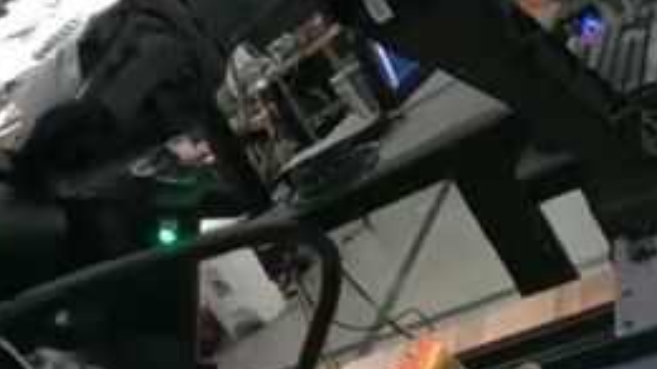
The depth of the point at [54, 299] is 25.9 centimeters.
The image puts the point at [266, 175] at a depth of 135.9 centimeters.
The point at [499, 203] has a depth from the camera of 112.9 centimeters.
Of the point at [77, 322] and the point at [208, 147], the one in front from the camera's view is the point at [77, 322].
The point at [77, 322] lies at a distance from the point at [208, 147] of about 100.2 centimeters.
Between the point at [370, 256] and the point at [84, 175], the one that comes first in depth is the point at [84, 175].
The point at [84, 175] and the point at [499, 203] are 89.0 centimeters apart.
